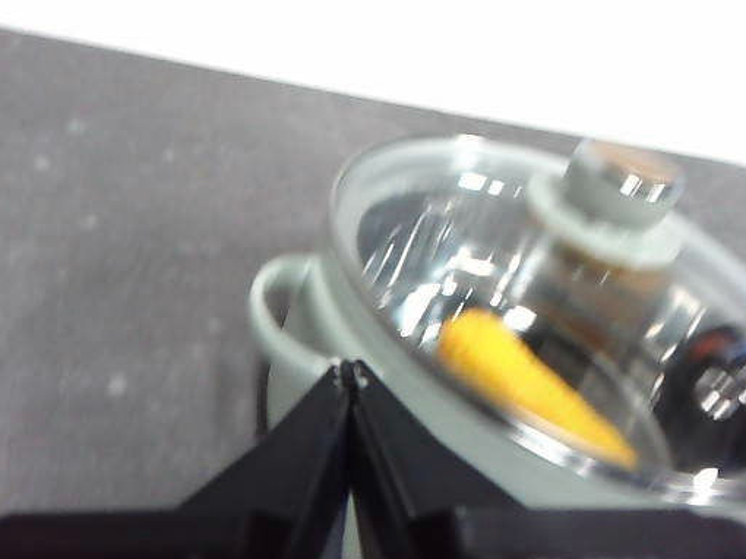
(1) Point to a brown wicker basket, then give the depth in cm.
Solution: Not in frame
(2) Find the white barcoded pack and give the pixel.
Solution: No white barcoded pack in this image
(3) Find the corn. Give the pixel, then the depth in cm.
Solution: (528, 384), 32 cm
